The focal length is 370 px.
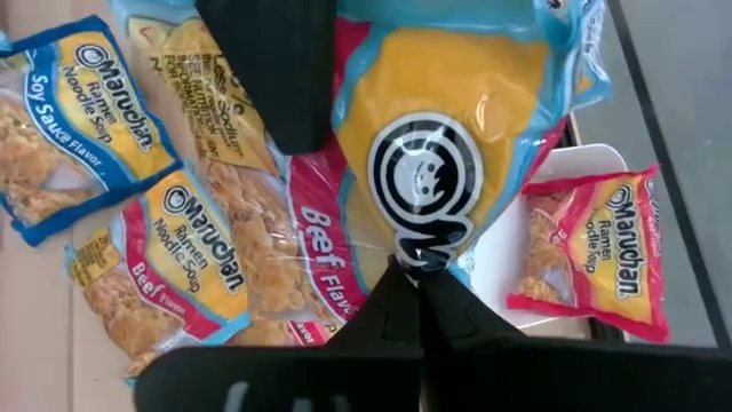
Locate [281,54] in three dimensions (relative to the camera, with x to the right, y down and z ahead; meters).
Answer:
(-0.018, -0.031, 0.075)

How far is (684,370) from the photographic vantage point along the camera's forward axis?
0.034 metres

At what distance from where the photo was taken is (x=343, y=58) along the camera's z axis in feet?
0.263

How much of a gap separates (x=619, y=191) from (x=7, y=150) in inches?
17.90

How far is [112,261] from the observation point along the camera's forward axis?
0.247 metres

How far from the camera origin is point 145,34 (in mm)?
96

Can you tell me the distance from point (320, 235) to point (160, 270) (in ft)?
0.600

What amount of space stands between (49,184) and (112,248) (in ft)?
0.217

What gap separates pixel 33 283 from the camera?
0.880 feet

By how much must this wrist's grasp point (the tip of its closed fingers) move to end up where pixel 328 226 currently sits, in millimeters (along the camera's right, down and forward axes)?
(-23, -13, 2)

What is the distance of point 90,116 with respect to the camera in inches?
10.77

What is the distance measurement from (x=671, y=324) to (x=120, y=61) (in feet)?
5.889

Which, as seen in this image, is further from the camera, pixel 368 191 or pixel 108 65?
pixel 108 65

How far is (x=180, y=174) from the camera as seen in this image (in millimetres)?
272

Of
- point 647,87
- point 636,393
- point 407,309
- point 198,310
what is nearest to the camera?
point 636,393

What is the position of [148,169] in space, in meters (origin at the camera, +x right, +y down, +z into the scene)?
(-0.172, -0.029, 0.283)

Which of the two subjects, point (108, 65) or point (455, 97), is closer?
point (455, 97)

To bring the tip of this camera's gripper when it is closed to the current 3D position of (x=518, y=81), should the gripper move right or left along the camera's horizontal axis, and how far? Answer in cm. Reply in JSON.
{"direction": "right", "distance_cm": 2.0}

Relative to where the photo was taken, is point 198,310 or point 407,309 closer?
point 407,309

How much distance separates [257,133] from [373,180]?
1.58 inches

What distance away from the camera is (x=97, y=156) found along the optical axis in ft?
0.881

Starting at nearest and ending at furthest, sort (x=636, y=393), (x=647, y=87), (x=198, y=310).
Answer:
(x=636, y=393)
(x=198, y=310)
(x=647, y=87)

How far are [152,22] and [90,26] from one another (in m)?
0.265

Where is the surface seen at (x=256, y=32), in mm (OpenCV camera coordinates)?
(-23, -35, 74)

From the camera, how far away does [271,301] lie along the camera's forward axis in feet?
0.426

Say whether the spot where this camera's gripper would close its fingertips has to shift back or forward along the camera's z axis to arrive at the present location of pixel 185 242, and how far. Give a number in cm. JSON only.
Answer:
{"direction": "forward", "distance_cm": 14.1}

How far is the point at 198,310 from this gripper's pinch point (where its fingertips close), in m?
0.176
